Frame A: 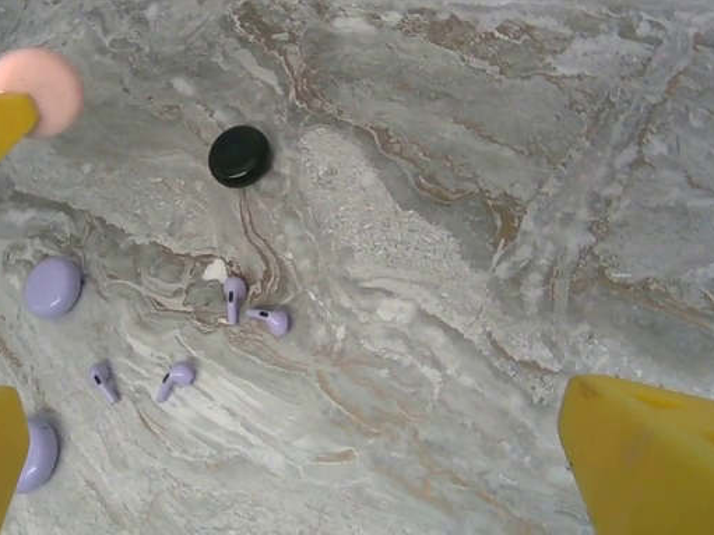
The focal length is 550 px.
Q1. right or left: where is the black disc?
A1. left

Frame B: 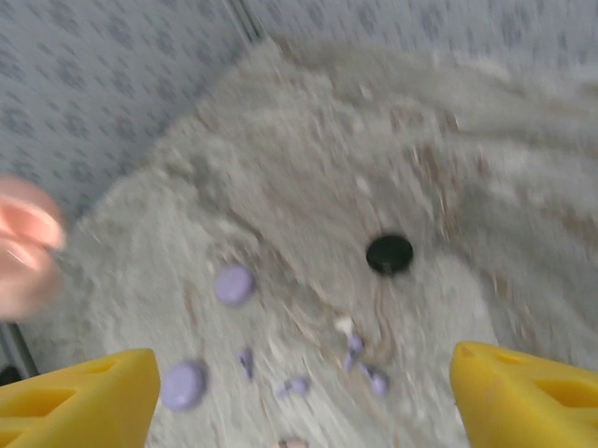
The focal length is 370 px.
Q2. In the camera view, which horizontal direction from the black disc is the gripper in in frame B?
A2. left

